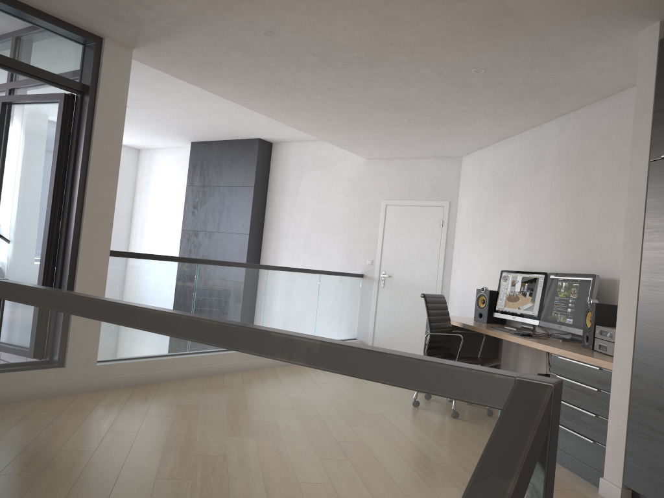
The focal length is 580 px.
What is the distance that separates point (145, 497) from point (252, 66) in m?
3.99

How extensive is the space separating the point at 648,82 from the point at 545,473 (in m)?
3.17

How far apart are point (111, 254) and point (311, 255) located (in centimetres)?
410

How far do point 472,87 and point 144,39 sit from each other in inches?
102

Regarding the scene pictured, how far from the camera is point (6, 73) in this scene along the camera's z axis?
17.3 ft

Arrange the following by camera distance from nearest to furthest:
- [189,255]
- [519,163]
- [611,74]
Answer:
[611,74] → [519,163] → [189,255]

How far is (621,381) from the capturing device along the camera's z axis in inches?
127

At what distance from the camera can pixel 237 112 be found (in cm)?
736

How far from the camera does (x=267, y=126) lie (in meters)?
7.94

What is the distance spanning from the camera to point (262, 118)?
7.53 metres

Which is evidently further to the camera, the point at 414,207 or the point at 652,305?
the point at 414,207

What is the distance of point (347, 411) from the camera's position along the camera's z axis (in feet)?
3.21

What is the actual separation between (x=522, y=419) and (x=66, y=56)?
4489 mm

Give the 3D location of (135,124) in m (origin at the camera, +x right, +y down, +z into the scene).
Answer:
(-2.95, -1.88, 8.66)

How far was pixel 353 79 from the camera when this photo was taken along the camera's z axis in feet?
15.6

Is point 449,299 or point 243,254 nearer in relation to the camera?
point 449,299

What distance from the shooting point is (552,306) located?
15.6 feet

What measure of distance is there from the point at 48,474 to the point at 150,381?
1.48 ft

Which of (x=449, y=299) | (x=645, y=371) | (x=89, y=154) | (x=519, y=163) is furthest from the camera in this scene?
(x=449, y=299)

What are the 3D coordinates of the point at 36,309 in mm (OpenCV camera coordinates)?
(-786, 161, 1529)

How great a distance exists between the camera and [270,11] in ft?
11.9

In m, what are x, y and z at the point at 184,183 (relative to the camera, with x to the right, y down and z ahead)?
(-2.58, -1.14, 10.06)

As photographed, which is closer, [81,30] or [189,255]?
[81,30]
